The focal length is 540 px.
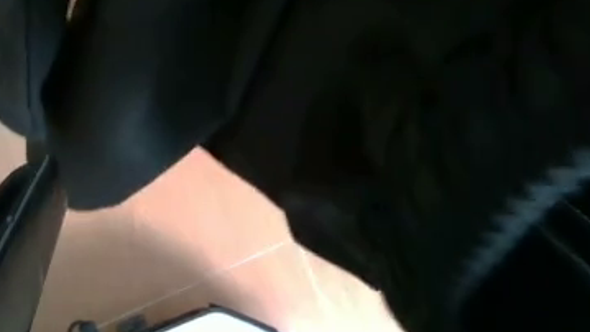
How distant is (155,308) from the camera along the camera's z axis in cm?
102.5

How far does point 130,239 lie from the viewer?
1029 millimetres

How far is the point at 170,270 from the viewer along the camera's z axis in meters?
1.051

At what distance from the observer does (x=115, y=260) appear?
1.010 metres

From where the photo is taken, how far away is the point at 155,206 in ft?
3.483

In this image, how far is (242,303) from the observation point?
110.2cm

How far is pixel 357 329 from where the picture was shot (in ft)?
3.922

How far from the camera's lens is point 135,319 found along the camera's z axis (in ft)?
3.299

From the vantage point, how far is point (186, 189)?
1.094 metres
